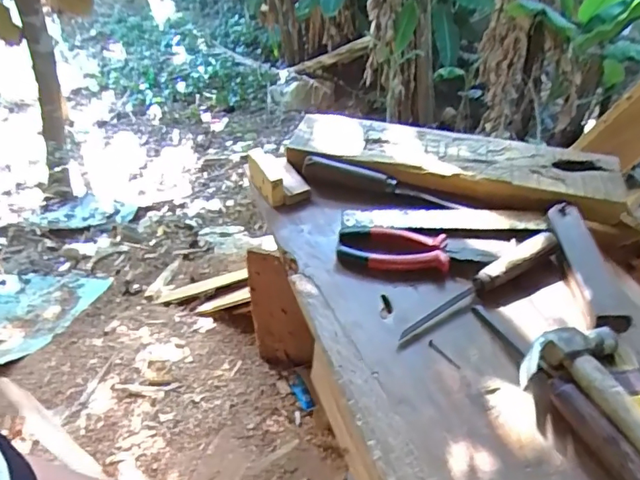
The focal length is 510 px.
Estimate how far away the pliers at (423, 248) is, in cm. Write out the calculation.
Edges: (339, 233), (507, 251)
Actual span across the line of sight ≈ 20.7 cm
Span in the image = sqrt((507 - 339)^2 + (251 - 233)^2) = 169 px
Distance = focal length * actual span / span in the image = 510 * 20.7 / 169 = 62.5 cm
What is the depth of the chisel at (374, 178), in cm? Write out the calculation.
Edges: (301, 172), (468, 207)
Actual span across the line of sight ≈ 23.8 cm
Span in the image = sqrt((468 - 301)^2 + (207 - 172)^2) = 171 px
Distance = focal length * actual span / span in the image = 510 * 23.8 / 171 = 71.0 cm
